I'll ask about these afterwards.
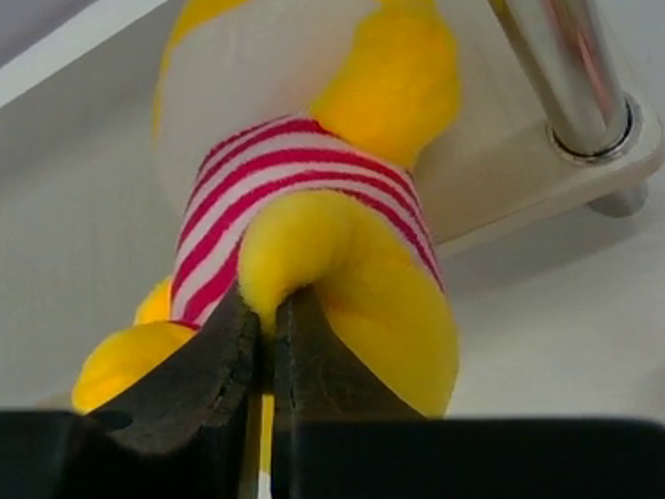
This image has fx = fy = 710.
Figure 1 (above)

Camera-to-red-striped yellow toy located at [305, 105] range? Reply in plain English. Somewhere near 0.194 m.
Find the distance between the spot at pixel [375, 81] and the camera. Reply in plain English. Close to 0.185 m.
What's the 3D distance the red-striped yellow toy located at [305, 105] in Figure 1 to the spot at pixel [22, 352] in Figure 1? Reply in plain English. About 0.238 m, straight-line.
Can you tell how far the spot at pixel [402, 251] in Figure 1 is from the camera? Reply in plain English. About 0.147 m.
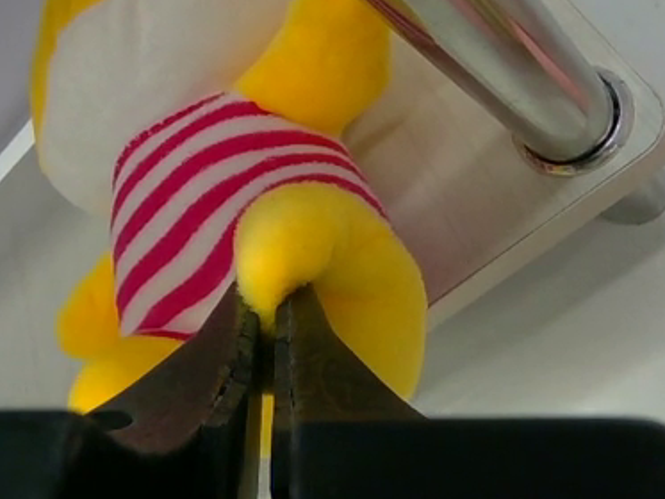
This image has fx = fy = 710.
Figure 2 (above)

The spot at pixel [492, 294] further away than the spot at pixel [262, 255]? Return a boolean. true
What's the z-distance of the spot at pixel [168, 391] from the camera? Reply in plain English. Its depth is about 0.086 m.
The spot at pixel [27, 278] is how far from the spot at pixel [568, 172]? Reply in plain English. approx 0.254 m
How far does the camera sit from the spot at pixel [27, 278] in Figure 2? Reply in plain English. It's about 0.329 m away.
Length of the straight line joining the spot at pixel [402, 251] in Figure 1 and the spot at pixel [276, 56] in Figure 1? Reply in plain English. Around 0.078 m.
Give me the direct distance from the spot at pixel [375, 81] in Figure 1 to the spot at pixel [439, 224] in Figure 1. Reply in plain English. ~0.093 m
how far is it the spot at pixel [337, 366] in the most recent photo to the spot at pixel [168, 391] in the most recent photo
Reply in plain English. Best guess: 0.022 m.
